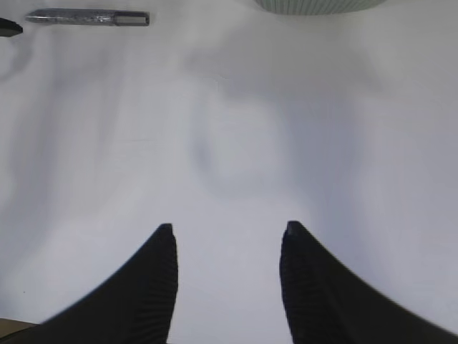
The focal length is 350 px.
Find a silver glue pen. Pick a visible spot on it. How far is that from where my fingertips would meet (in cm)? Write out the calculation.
Where the fingertips would meet: at (226, 231), depth ≈ 12.1 cm
Silver glue pen: at (45, 16), depth ≈ 36.2 cm
Ahead = object depth - fingertip depth = 36.2 - 12.1 = 24.1 cm
Right of the fingertips ≈ -18.8 cm
Down from the fingertips ≈ -17.0 cm
Distance = sqrt(ahead^2 + right^2 + down^2) = sqrt(24.1^2 + (-18.8)^2 + (-17.0)^2) = 35.0 cm
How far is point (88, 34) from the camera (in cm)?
36.6
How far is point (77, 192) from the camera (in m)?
0.374
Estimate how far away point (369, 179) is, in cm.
34.1
